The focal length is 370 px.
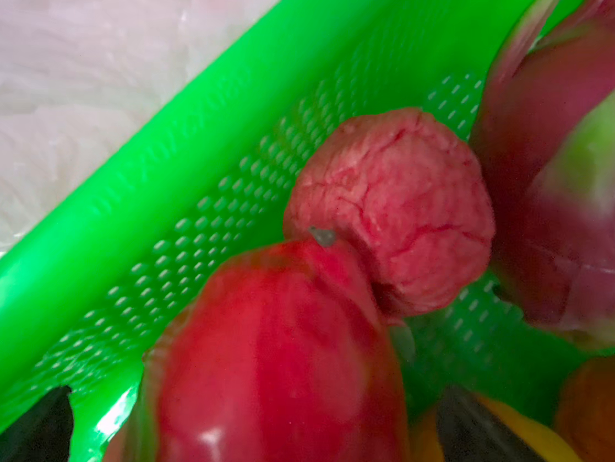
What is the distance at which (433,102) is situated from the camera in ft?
0.633

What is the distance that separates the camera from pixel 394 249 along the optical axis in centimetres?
11.5

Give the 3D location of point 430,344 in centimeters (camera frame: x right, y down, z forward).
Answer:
(5.5, 4.8, 18.7)

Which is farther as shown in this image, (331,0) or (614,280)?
(614,280)

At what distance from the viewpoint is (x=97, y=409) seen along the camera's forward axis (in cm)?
14.7

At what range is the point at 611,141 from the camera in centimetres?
11.6

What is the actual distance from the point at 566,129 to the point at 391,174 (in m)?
0.056

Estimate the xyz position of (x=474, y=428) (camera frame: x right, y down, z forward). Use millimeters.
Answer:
(35, 39, 91)

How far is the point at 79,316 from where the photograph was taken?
2.92 inches

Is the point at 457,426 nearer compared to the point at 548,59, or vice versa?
the point at 457,426

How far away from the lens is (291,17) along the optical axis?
0.081 metres

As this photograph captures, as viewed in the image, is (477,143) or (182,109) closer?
(182,109)

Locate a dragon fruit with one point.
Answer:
(262, 383)

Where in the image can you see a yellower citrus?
(543,446)

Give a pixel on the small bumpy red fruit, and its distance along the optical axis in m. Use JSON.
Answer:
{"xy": [390, 213], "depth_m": 0.115}

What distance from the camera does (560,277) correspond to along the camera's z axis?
138 mm

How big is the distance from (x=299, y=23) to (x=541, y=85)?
0.313ft

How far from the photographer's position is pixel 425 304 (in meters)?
0.123

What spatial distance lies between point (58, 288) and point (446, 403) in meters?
0.094

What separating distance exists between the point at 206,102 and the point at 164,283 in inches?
2.26
